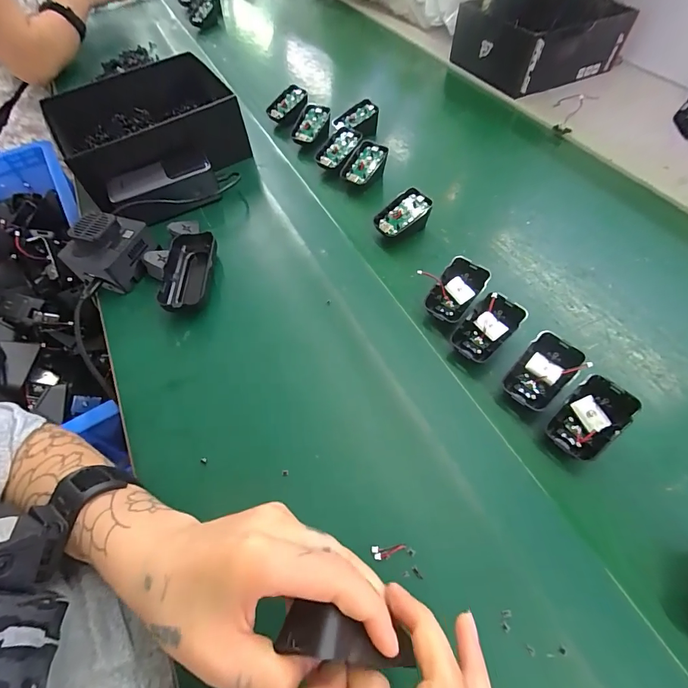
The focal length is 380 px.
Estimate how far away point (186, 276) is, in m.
0.42
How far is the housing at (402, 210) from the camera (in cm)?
47.0
